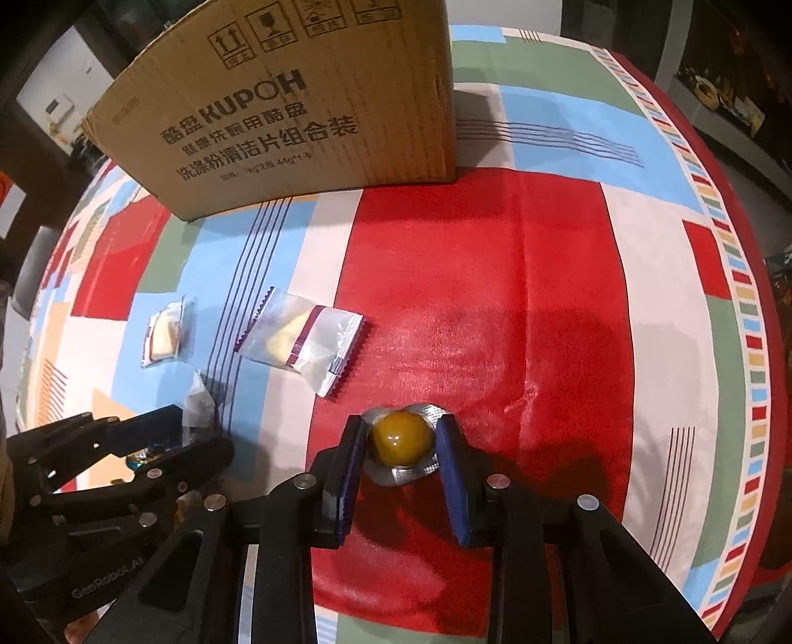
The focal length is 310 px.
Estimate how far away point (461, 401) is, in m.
0.13
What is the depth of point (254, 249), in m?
0.18
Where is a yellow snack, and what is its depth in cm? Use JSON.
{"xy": [402, 437], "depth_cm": 11.4}
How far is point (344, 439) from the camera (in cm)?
10.0
